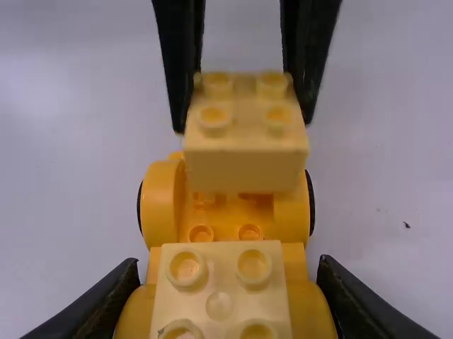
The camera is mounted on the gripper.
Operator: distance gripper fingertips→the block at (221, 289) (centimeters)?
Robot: approximately 2.9 cm
